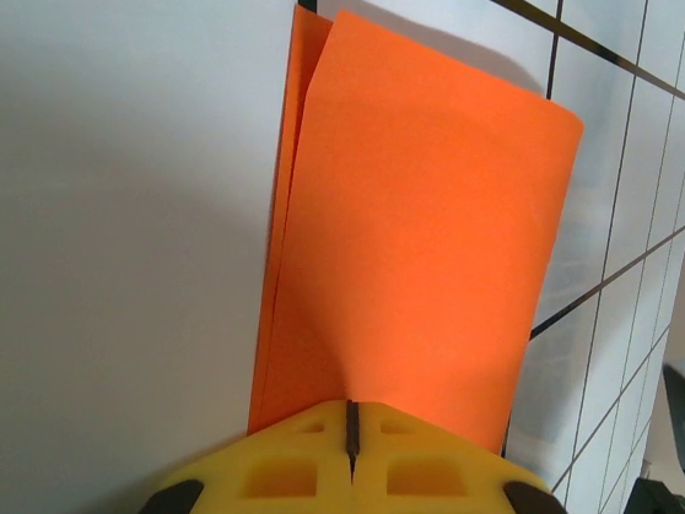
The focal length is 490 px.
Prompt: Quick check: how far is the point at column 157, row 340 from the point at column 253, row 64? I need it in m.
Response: Around 0.04 m, point to point.

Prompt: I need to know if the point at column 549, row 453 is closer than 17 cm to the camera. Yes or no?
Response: no

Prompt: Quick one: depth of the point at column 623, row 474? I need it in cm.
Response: The point at column 623, row 474 sits about 42 cm away.

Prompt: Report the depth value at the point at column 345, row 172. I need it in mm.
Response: The camera is 84 mm from the point at column 345, row 172.

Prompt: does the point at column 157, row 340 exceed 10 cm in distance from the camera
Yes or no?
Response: no

